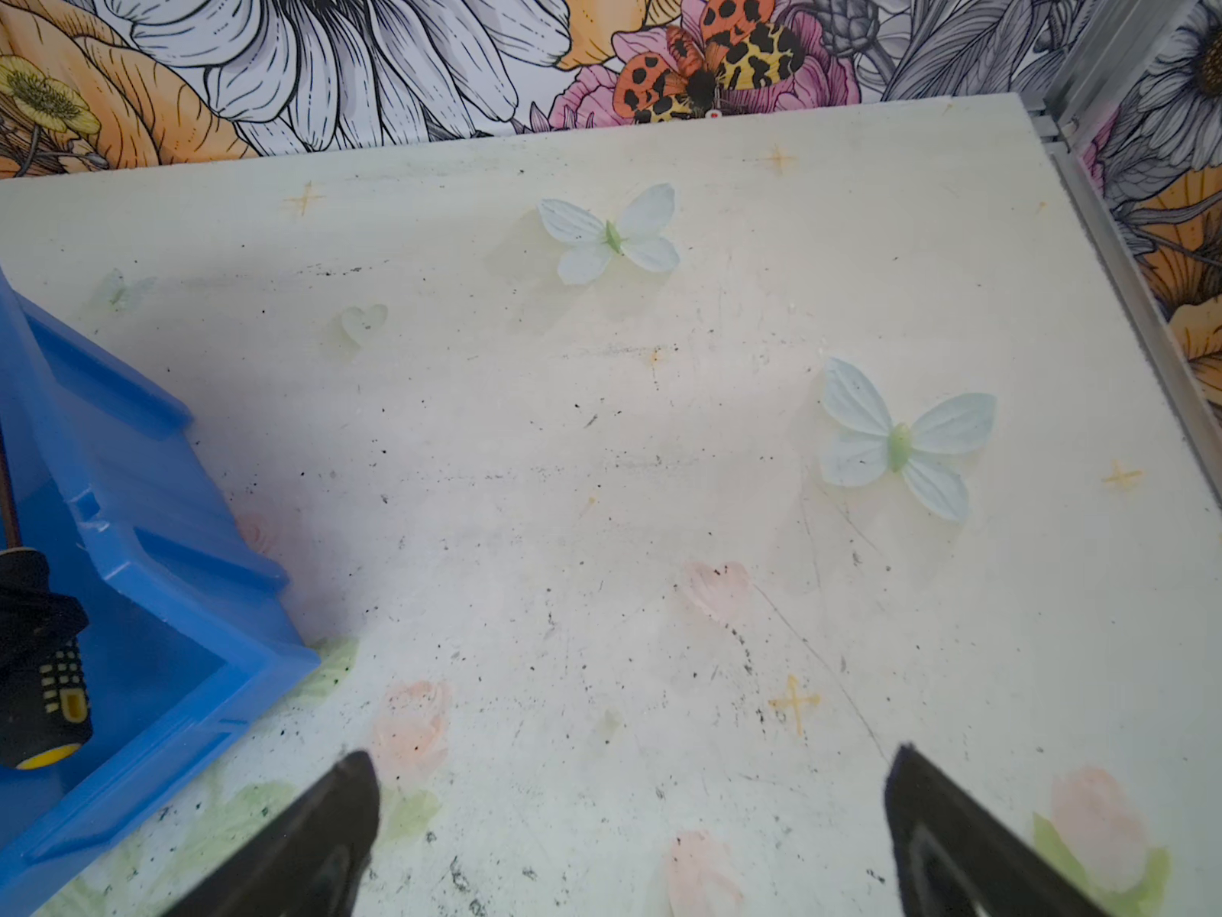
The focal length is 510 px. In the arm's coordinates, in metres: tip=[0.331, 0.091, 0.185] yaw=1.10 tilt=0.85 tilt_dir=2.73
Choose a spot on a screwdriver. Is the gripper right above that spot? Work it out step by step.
Screwdriver: pixel (41, 701)
Spot straight below the gripper: (649, 731)
Error right in the picture ≈ -0.266 m
Error up in the picture ≈ 0.015 m
Picture right, in the arm's axes = (cos(yaw), sin(yaw)) = (cos(1.10), sin(1.10)) = (0.454, 0.891)
Picture up, in the arm's axes = (-sin(yaw), cos(yaw)) = (-0.891, 0.454)
Move = error right · picture right + error up · picture up = -0.266 · (0.454, 0.891) + 0.015 · (-0.891, 0.454) = (-0.134, -0.230) m
New position = tip + move = (0.331, 0.091) + (-0.134, -0.230) = (0.197, -0.139) m
Distance to move = √((-0.134)² + (-0.230)²) = 0.266 m
Lined up (within 0.02 m)? 0.266 ≥ 0.02, so no
